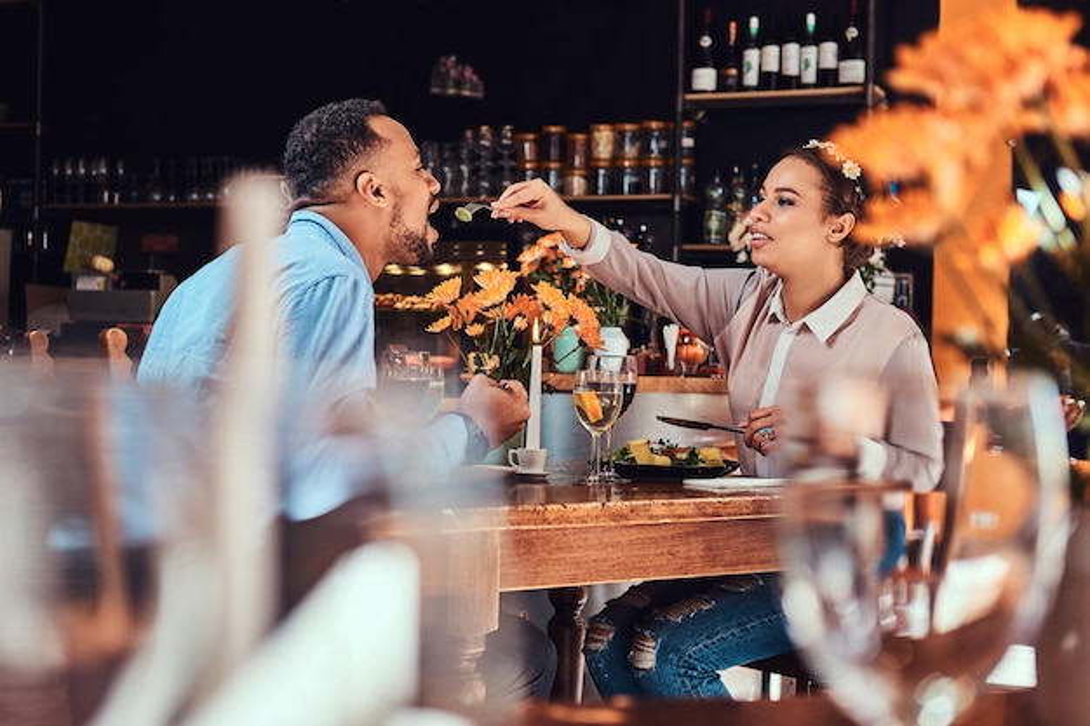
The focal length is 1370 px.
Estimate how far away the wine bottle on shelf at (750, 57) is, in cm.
569.5
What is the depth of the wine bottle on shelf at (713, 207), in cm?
580.9
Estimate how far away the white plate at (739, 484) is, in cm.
212.1
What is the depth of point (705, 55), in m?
5.820
